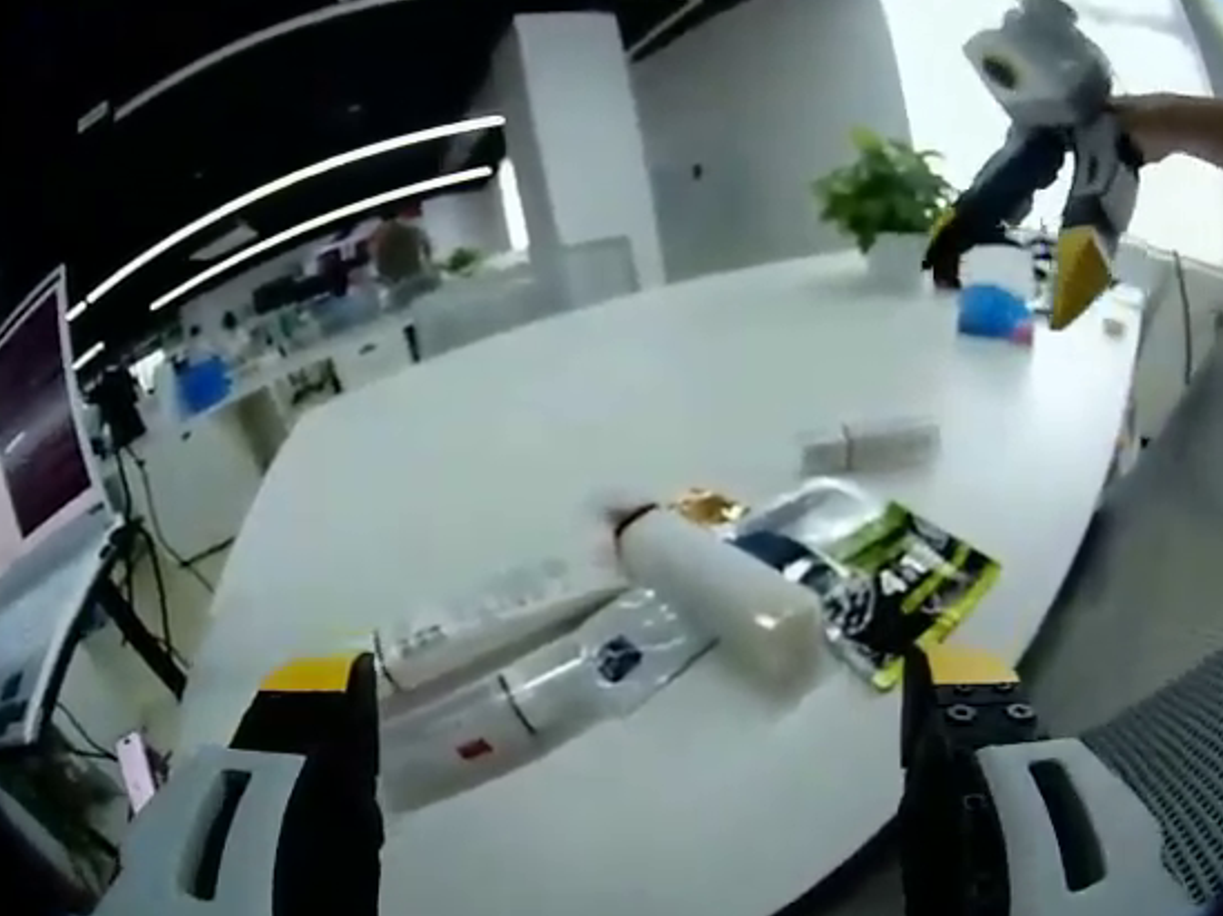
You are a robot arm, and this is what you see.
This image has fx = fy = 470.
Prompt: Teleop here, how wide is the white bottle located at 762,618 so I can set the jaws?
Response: 44 mm

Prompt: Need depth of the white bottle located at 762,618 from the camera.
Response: 200 mm

